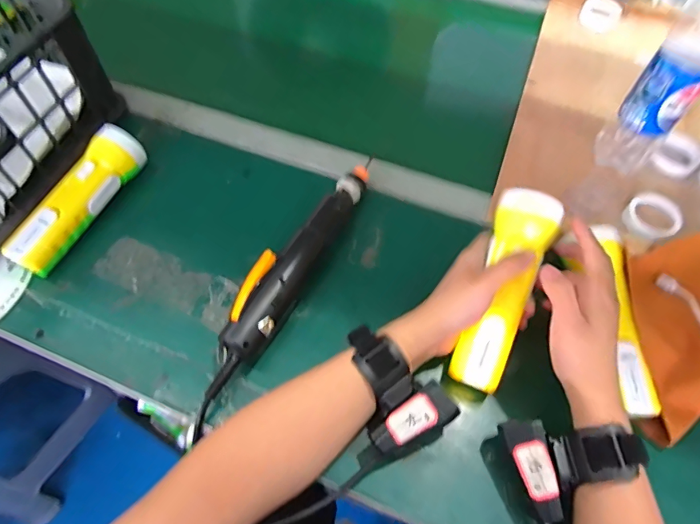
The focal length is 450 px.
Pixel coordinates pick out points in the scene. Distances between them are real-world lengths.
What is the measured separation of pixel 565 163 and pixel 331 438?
41.8cm

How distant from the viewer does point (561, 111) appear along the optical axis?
1.870 feet

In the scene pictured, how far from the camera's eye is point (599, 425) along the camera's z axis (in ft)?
1.036

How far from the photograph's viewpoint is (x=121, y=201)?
19.96 inches

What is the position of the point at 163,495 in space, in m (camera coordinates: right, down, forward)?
(-0.123, 0.154, 0.295)

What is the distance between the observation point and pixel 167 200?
1.689ft

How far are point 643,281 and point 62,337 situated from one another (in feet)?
1.843

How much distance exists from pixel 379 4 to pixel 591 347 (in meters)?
0.903

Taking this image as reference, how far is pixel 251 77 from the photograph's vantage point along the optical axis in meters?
1.090

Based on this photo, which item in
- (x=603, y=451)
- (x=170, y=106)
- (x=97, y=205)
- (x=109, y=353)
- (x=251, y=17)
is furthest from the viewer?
(x=251, y=17)

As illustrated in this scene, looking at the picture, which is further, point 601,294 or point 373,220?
point 373,220

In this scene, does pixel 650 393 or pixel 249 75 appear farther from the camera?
pixel 249 75

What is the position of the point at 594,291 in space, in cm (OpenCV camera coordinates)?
(18.7, 2.2, 34.2)

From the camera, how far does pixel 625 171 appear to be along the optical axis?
1.714 ft

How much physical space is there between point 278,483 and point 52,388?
3.459ft

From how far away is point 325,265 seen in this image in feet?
1.531

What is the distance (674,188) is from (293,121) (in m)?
0.897

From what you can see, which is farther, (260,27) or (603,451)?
(260,27)

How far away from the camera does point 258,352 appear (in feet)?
1.318

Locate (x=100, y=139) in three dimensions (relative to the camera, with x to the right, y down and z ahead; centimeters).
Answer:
(-27.0, -13.2, 48.5)

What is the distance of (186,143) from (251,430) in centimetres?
36.4

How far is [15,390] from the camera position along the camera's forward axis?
105.7 cm

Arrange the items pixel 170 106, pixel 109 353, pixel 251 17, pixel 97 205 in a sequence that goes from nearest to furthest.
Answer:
pixel 109 353 < pixel 97 205 < pixel 170 106 < pixel 251 17
